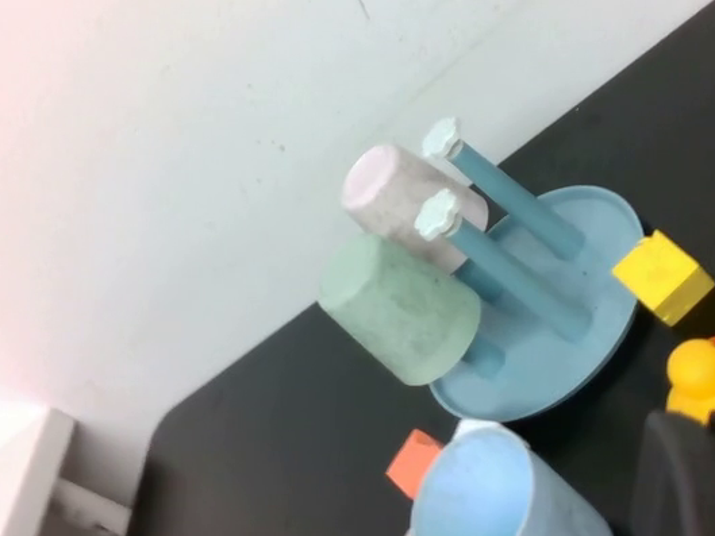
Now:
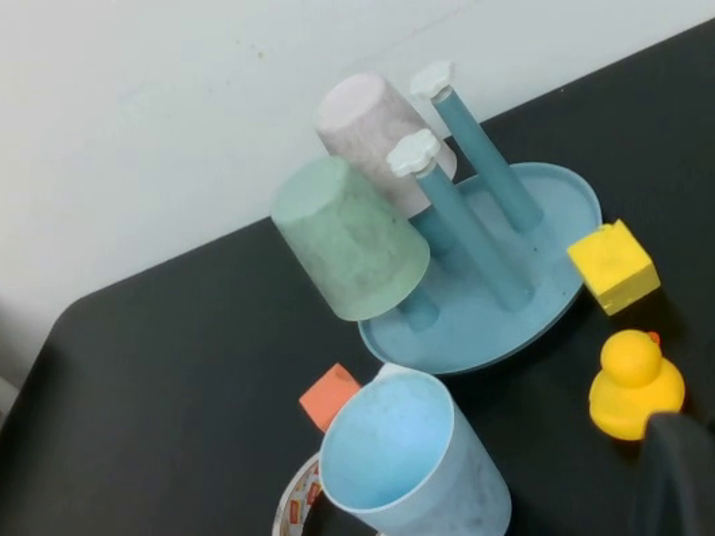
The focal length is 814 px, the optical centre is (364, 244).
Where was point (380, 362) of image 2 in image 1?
[457, 418]
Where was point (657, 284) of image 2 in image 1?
[711, 285]
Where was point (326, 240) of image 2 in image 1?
[375, 315]
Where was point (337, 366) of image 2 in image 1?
[415, 431]
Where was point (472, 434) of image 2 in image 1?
[556, 477]
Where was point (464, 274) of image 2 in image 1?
[519, 313]
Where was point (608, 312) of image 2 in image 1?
[669, 323]
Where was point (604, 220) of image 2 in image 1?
[645, 231]
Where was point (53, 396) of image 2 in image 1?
[161, 512]
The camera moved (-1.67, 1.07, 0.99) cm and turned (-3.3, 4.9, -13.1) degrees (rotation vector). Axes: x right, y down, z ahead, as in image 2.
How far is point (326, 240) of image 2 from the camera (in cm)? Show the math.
In image 1: (375, 315)
Lens distortion: small
With the camera's turn undone = (375, 315) rotated by (3.3, -4.9, 13.1) degrees = (295, 261)
Shift in x = 295 - 326 = -31 px
Pixels from centre = 295 - 364 = -69 px
Depth = (focal length * move right - pixels from centre * move ahead) / shift = (814 * (-1.67) - (-69) * 0.99) / (-31) = (-1359.38 - (-68.31)) / (-31) = -1291.07 / (-31) = 41.6 cm
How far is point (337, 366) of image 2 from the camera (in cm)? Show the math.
In image 1: (415, 431)
Lens distortion: small
With the camera's turn undone = (415, 431) rotated by (3.3, -4.9, 13.1) degrees = (308, 381)
Shift in x = 308 - 337 = -29 px
Pixels from centre = 308 - 364 = -56 px
Depth = (focal length * move right - pixels from centre * move ahead) / shift = (814 * (-1.67) - (-56) * 0.99) / (-29) = (-1359.38 - (-55.44)) / (-29) = -1303.94 / (-29) = 45.0 cm
